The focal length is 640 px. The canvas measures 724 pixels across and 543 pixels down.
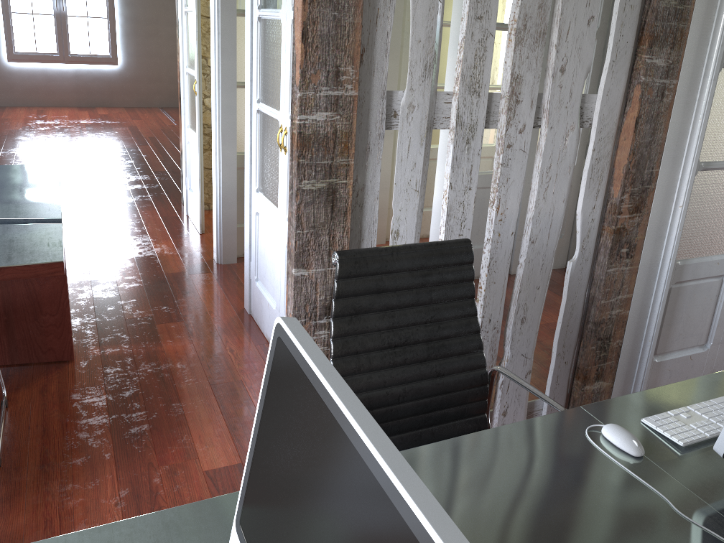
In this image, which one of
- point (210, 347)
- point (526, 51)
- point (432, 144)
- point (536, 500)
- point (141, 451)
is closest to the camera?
point (536, 500)

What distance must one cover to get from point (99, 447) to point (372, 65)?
1747 mm

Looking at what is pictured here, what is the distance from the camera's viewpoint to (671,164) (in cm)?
243

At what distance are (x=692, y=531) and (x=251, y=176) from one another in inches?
102

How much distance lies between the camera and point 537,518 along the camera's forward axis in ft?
3.96

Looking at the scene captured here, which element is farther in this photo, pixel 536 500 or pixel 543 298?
pixel 543 298

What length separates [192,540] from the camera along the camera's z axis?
111cm

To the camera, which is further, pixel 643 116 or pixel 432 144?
pixel 432 144

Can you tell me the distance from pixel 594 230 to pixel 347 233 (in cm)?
106

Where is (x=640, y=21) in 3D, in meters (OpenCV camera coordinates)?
(0.98, -0.88, 2.19)

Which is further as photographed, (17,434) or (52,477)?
(17,434)

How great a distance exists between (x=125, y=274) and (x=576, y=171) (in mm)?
3043

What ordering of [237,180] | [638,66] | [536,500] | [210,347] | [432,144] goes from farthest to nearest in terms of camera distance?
[432,144]
[237,180]
[210,347]
[638,66]
[536,500]

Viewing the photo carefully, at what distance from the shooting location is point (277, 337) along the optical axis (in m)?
0.83

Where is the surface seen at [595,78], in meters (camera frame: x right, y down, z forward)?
(1.52, -1.26, 4.09)

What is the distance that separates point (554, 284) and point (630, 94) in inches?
85.3

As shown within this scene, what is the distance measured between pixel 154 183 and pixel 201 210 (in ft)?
5.28

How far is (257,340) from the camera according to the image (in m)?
3.31

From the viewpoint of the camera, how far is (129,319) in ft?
11.3

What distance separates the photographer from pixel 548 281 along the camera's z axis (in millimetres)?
2433

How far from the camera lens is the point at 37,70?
9.84 meters

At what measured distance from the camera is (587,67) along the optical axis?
2144mm

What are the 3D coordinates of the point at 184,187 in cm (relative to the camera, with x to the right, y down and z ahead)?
(-145, -68, 517)
